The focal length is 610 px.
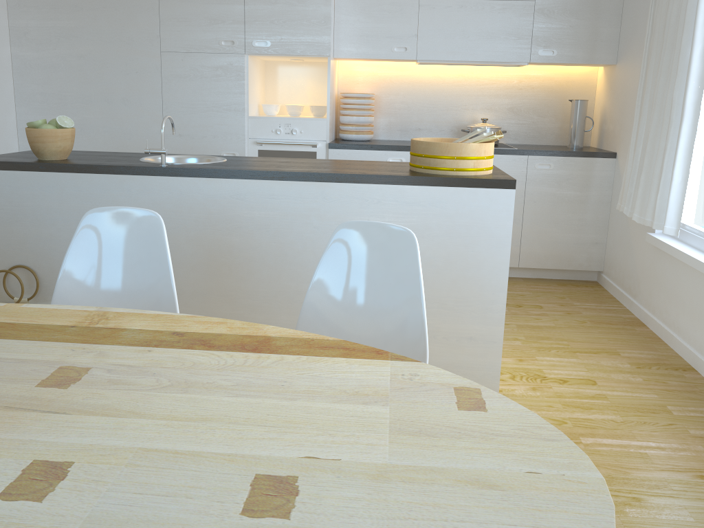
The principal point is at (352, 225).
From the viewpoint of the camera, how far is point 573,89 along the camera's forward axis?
185 inches

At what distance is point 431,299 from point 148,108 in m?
2.76

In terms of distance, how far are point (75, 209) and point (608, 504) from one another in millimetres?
2459

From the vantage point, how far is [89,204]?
2.66 metres

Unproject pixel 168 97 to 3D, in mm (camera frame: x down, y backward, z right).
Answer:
(-916, -4343, -1313)

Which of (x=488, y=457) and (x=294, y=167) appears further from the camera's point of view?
(x=294, y=167)

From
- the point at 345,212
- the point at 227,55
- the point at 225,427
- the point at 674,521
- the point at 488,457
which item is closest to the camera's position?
the point at 488,457

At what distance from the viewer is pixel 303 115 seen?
4855mm

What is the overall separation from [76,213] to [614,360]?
2675mm

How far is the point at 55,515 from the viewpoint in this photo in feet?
2.52

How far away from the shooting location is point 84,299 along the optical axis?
1.92 metres

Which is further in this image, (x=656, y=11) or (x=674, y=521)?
(x=656, y=11)

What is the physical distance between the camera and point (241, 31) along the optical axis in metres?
4.22

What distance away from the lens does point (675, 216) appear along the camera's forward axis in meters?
3.15

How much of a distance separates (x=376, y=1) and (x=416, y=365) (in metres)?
3.60

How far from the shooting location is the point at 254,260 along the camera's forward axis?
2657 mm

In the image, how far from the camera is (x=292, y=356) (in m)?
1.27

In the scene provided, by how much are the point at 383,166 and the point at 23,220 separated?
1643 mm

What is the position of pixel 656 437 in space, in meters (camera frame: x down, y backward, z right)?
(0.82, -2.37, 1.19)

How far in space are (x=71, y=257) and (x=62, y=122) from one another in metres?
1.09

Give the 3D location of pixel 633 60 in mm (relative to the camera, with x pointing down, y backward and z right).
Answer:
(-1076, -3973, 1838)

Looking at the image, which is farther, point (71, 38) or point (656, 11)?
point (71, 38)

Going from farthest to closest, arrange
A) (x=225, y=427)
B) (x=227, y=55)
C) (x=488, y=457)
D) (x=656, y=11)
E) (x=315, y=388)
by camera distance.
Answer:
(x=227, y=55) > (x=656, y=11) > (x=315, y=388) > (x=225, y=427) > (x=488, y=457)
